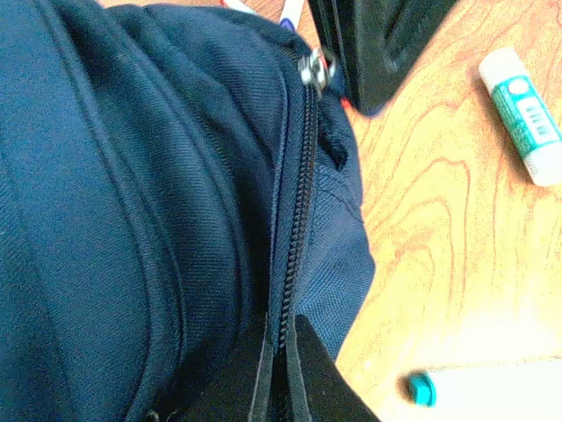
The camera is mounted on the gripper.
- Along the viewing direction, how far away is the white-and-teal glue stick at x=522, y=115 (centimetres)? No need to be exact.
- About 18 centimeters.
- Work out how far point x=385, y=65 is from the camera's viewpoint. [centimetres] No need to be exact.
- About 10 centimeters.
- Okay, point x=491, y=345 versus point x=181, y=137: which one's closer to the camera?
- Point x=181, y=137.
